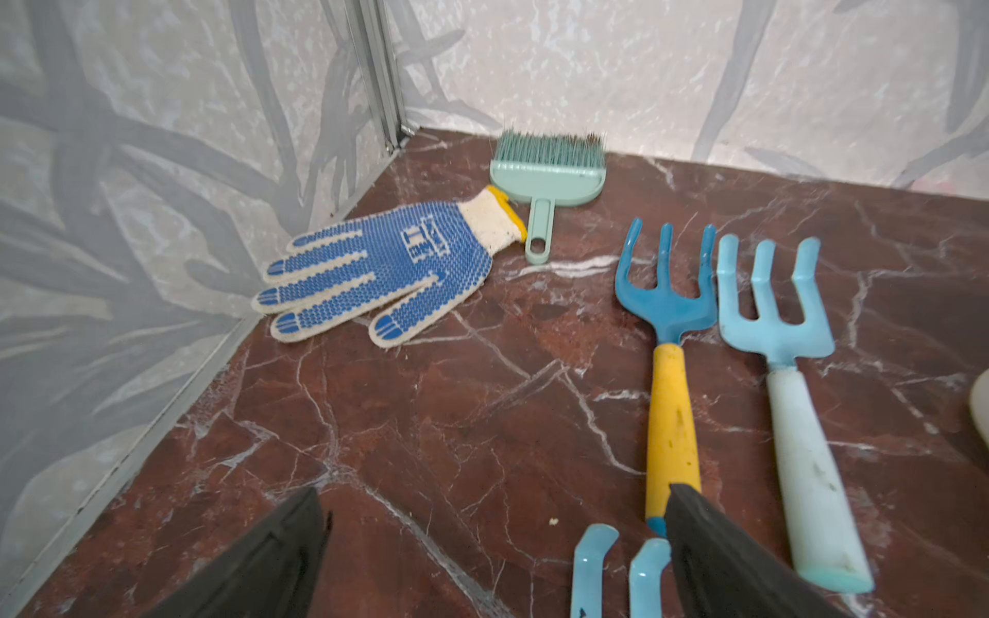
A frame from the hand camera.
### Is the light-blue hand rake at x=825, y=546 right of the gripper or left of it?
Confirmed: right.

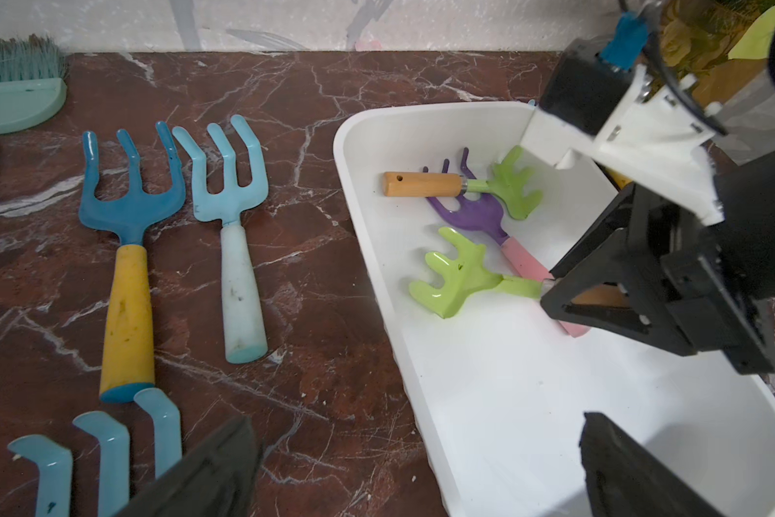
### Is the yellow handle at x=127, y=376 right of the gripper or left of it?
Confirmed: left.

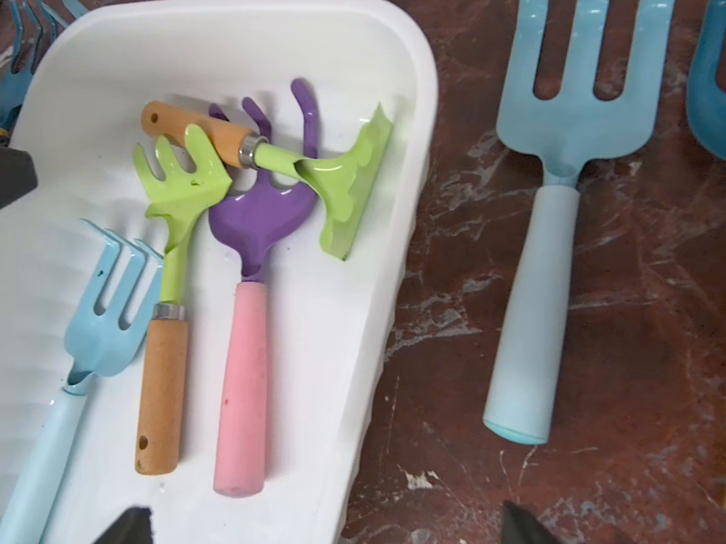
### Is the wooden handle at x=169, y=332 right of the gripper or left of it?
Confirmed: left.

